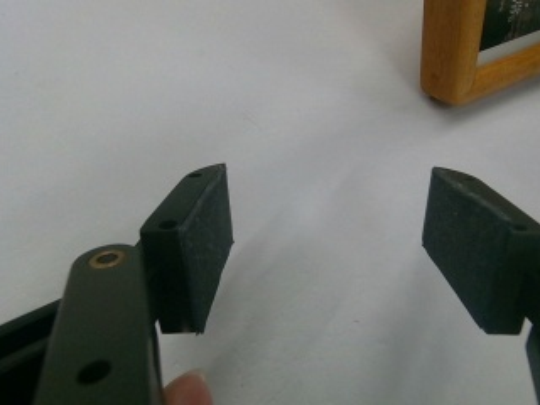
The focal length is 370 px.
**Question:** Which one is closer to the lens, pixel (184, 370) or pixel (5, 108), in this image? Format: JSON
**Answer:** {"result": "pixel (184, 370)"}

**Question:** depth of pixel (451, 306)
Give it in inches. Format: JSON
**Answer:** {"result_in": 4.7}

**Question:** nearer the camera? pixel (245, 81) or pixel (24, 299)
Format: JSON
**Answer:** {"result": "pixel (24, 299)"}

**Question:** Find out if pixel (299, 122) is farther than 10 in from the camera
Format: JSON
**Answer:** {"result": false}

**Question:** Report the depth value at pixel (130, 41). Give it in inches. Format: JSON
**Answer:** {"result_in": 7.1}

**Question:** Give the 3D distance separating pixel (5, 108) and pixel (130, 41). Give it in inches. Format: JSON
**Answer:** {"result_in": 2.4}

